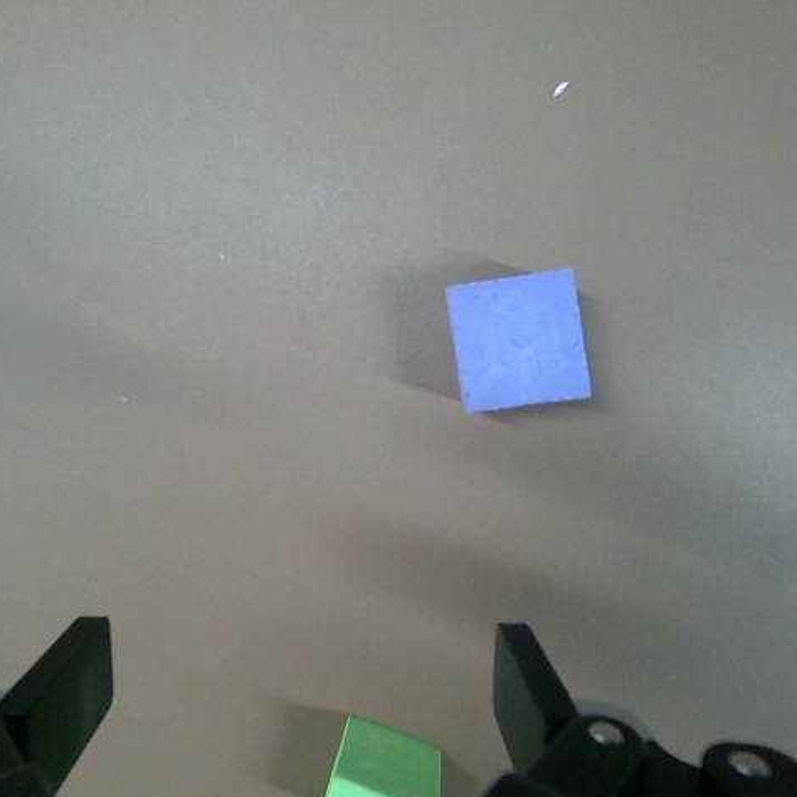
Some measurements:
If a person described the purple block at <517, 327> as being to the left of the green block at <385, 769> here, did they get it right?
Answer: no
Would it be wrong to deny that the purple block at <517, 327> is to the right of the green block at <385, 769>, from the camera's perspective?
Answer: yes
